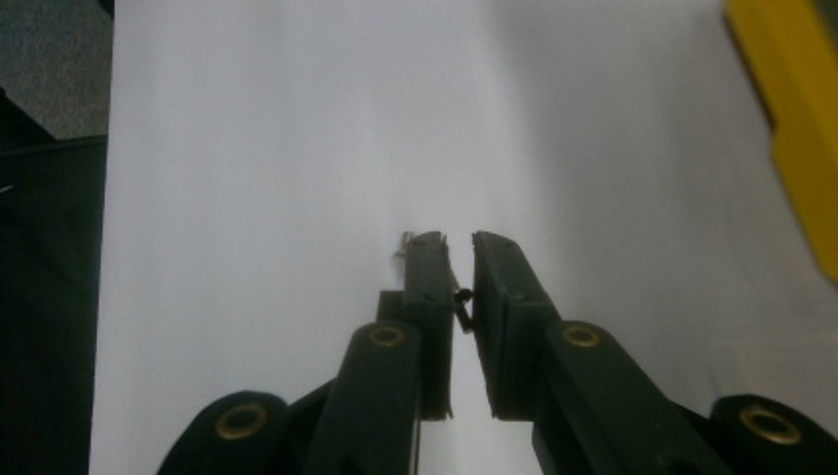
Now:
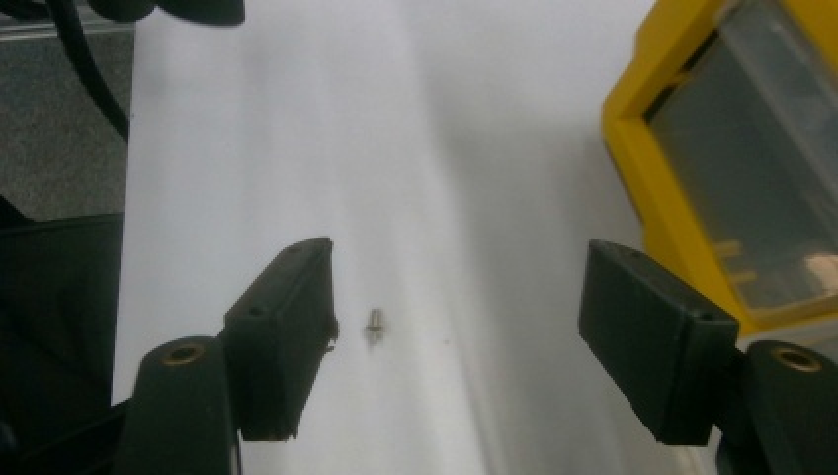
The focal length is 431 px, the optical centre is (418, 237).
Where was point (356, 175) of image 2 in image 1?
[387, 64]
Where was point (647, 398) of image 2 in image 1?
on the gripper
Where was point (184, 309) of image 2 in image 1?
[180, 227]
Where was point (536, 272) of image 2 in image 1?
[619, 189]
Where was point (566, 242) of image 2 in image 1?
[661, 151]
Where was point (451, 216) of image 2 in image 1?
[508, 117]
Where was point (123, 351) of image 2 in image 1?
[111, 273]
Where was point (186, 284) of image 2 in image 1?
[182, 196]
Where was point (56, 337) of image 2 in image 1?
[66, 259]
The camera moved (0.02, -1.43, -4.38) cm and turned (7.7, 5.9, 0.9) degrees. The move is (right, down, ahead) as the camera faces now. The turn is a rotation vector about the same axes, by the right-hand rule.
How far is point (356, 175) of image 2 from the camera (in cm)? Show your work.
Match in image 1: (387, 64)
Lens distortion: small
Corrected for the turn = (387, 64) rotated by (-7.7, -5.9, -0.9) degrees = (342, 127)
Parallax in y = 127 - 175 = -48 px
Pixels from centre = 127 - 237 = -110 px
Depth = (focal length * move down - pixels from centre * move ahead) / parallax = (431 * (-1.43) - (-110) * (-4.38)) / (-48) = (-616.33 - 481.8) / (-48) = -1098.13 / (-48) = 22.9 cm
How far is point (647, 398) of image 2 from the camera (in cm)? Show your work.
Match in image 1: it moves with the camera, so can't triangulate
Estimated depth: about 7.7 cm
